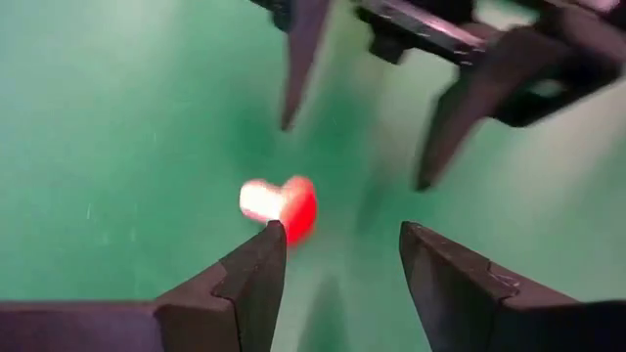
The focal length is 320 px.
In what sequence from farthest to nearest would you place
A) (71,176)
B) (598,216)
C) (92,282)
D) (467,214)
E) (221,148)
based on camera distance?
(598,216)
(467,214)
(221,148)
(71,176)
(92,282)

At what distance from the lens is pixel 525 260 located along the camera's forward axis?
0.594 feet

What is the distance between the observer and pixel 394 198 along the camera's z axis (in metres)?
0.180

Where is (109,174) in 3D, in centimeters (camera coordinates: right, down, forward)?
(-9.3, -0.2, 14.1)

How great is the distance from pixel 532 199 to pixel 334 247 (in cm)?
15.4

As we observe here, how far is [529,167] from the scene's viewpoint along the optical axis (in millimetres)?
235

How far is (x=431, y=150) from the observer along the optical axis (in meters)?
0.123

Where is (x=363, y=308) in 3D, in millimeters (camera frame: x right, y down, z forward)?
(21, 57, 139)

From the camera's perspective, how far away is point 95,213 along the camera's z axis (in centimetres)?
13.0

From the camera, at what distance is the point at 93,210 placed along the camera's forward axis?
0.428ft

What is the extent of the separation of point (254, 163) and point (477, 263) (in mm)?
120

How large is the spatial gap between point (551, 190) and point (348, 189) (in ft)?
0.525

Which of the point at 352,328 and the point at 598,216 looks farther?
the point at 598,216

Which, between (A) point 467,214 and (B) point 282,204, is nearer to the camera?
(B) point 282,204

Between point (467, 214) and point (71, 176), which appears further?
point (467, 214)

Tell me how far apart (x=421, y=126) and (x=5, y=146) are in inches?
9.04

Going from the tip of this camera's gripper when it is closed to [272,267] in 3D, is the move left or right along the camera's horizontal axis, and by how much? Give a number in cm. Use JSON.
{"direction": "left", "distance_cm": 2.2}

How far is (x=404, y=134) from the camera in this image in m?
0.216

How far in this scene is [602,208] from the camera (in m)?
0.230

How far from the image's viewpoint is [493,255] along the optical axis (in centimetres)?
17.7

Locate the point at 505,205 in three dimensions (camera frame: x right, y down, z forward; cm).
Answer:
(12.2, 1.7, 20.3)

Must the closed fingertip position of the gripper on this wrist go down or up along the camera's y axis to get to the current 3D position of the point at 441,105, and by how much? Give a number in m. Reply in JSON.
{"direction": "up", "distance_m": 0.054}

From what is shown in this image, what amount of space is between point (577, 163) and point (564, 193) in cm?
4.8

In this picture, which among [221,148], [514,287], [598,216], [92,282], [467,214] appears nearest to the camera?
[514,287]

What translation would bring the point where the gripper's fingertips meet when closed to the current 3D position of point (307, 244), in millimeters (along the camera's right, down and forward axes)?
(-14, 12, 39)

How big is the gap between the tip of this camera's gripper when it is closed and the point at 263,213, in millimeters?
41

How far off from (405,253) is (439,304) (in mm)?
24
